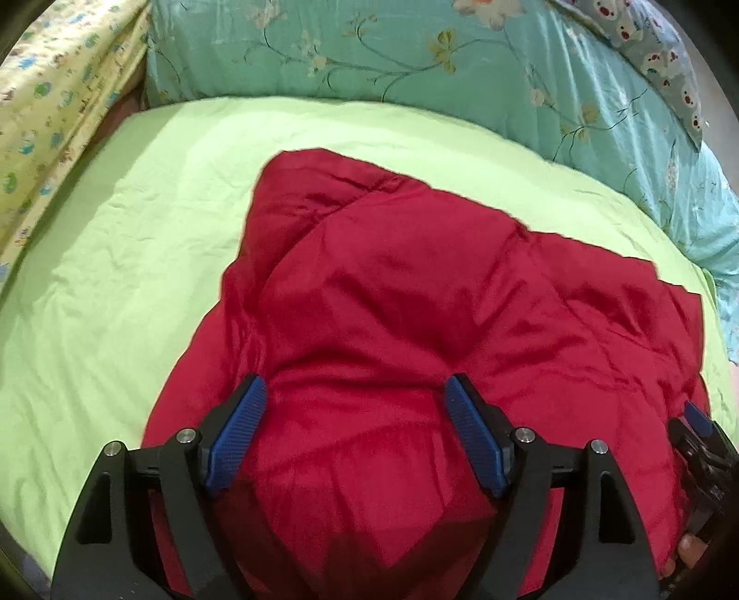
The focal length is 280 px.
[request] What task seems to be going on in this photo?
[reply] Handling or folding laundry
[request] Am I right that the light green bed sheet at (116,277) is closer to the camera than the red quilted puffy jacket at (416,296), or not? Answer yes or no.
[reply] No
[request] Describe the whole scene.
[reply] A large, puffy red cloth item lies on a pale green sheet, with black gripper jaws with blue pads in front of it. Behind it is blue-green fabric with a floral pattern, and a yellow patterned cloth is at the upper left. Part of another dark gripper and some fingertips show at the right edge.
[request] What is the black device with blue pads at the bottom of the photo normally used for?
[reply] Gripping and picking up objects
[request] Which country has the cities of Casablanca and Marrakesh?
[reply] Morocco
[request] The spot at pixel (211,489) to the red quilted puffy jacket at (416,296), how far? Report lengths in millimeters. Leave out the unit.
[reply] 101
